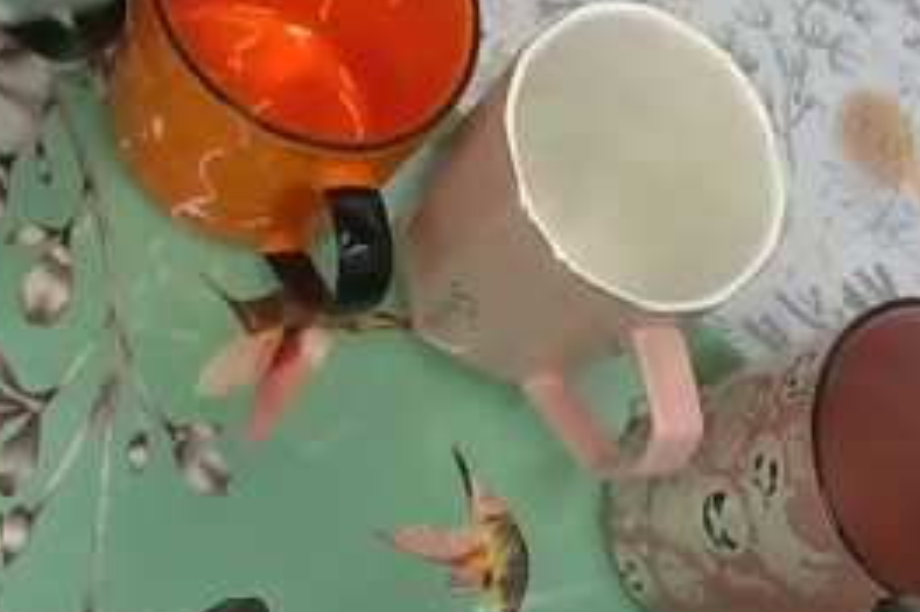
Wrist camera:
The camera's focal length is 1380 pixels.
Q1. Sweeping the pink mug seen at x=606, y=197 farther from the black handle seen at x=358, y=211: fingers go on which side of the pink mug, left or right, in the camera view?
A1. left

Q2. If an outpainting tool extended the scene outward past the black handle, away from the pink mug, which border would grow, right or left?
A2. left

